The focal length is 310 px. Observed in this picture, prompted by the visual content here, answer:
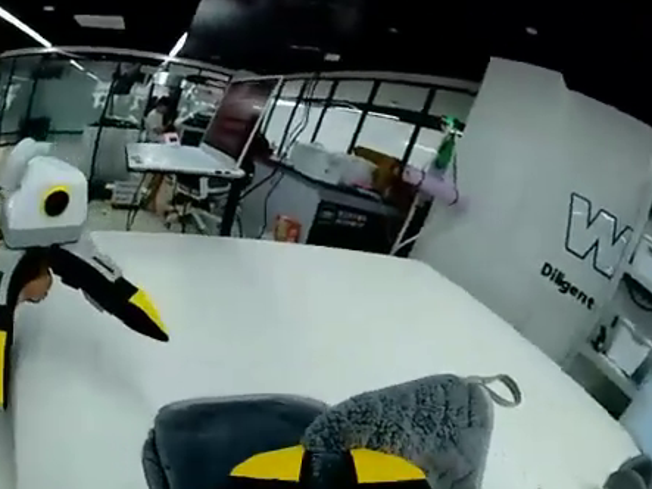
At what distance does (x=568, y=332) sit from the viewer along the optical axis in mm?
1771

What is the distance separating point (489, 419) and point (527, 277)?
2506mm

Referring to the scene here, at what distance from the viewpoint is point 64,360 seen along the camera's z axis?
0.692ft

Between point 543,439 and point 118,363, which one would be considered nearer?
point 118,363

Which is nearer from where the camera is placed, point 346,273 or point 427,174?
point 346,273

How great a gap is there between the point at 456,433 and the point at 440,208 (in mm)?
2672

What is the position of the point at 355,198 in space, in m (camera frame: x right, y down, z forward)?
(0.215, -0.345, 2.273)

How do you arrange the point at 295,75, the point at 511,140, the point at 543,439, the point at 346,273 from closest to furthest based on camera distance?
the point at 543,439
the point at 346,273
the point at 511,140
the point at 295,75

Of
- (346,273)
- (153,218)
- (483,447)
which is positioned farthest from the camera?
(153,218)

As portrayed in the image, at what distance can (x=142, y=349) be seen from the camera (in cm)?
27.6

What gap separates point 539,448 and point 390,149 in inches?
149.40

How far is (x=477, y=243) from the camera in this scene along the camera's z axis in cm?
235.4

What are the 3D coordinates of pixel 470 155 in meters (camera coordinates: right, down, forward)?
(1.215, -0.808, 2.393)

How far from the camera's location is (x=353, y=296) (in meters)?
0.595

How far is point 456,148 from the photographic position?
2.460m

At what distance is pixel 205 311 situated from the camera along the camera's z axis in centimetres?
38.3

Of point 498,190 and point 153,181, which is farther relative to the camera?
point 153,181

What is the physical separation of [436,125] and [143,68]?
502.3 centimetres

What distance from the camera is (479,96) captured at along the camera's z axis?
2335 mm

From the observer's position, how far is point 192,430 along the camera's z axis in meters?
0.195

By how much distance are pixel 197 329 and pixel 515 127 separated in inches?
108.03

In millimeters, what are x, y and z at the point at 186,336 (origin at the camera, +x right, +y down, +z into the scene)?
(-164, 102, 324)

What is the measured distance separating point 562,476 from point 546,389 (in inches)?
11.14
